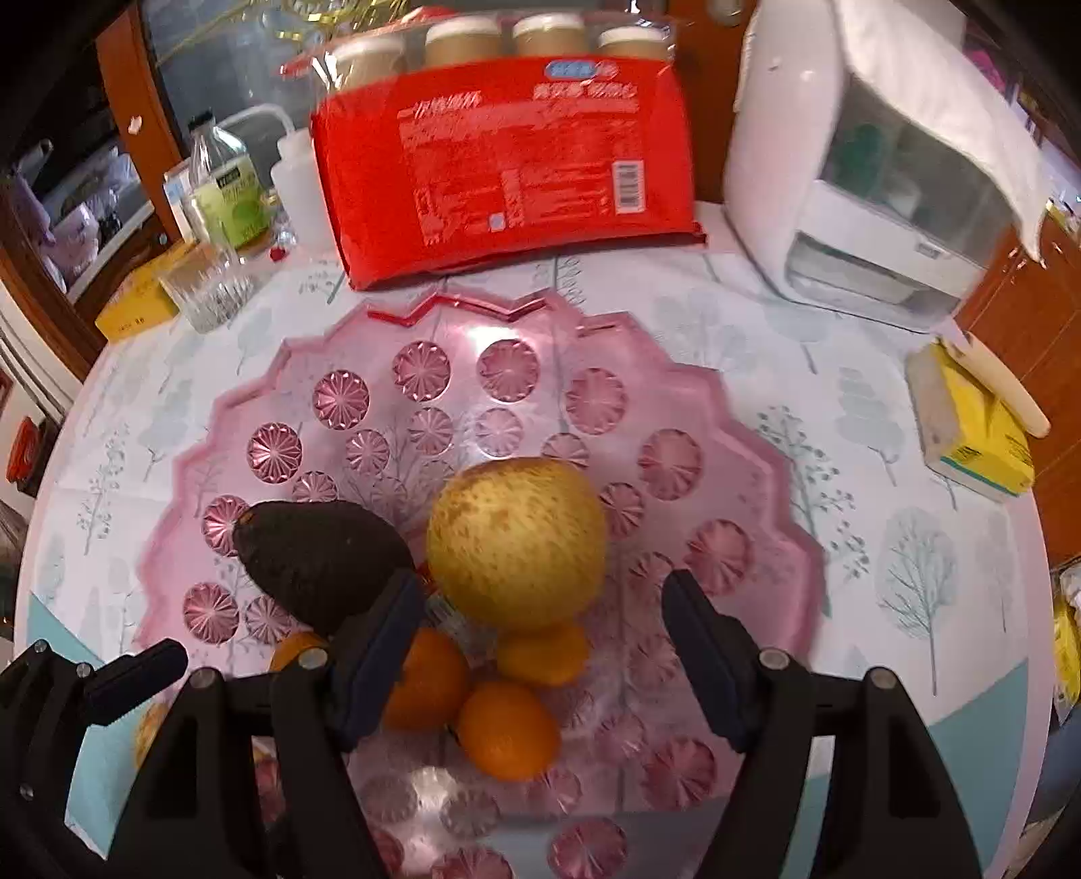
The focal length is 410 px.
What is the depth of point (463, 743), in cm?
12.3
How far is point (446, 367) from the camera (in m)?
0.190
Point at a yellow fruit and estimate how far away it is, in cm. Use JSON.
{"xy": [515, 532], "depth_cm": 12.0}
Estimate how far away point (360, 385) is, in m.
0.185
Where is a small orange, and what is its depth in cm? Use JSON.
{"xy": [508, 733], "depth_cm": 11.7}
